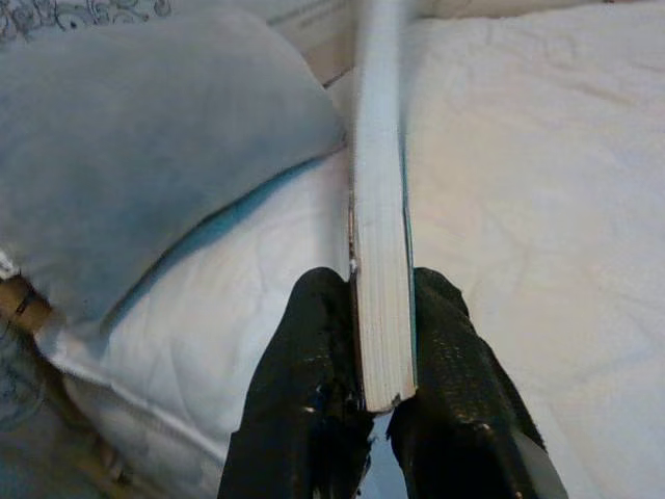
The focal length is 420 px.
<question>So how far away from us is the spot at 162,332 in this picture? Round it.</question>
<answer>14 inches from the camera.</answer>
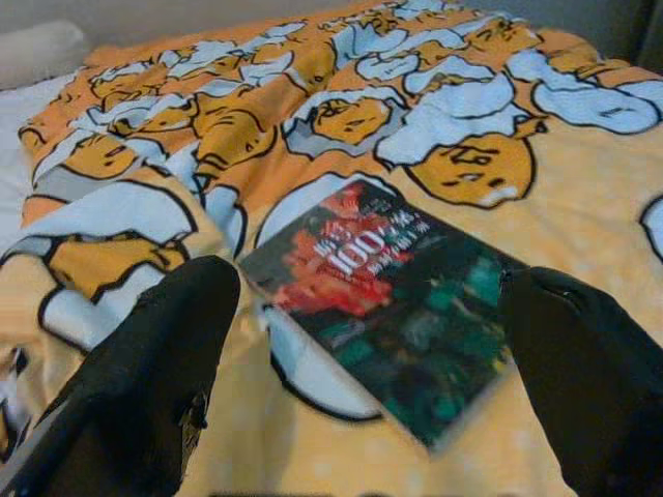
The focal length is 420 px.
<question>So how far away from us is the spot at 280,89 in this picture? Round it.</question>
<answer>23 inches from the camera.</answer>
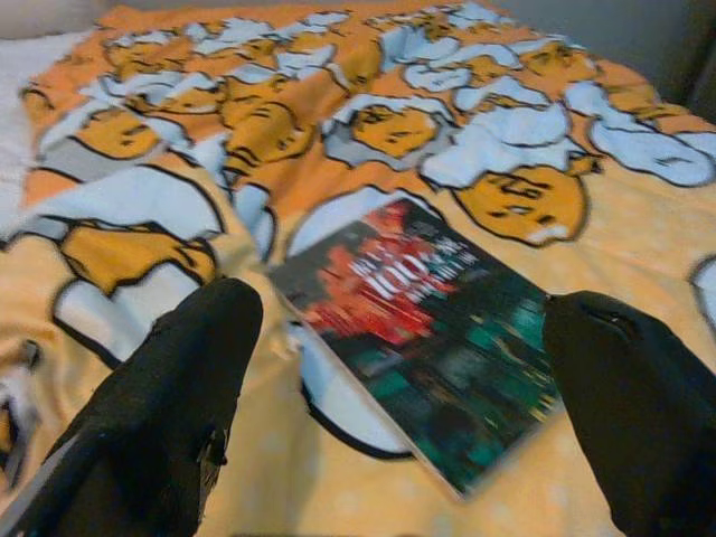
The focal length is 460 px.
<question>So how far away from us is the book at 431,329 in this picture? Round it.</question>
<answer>12 inches from the camera.</answer>
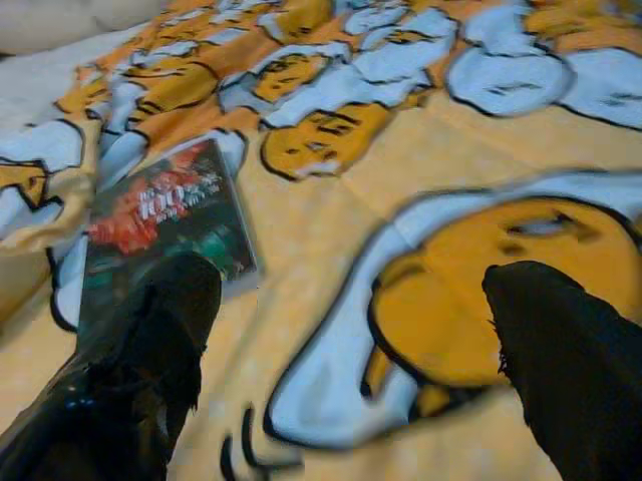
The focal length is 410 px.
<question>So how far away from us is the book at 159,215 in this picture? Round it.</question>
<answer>14 inches from the camera.</answer>
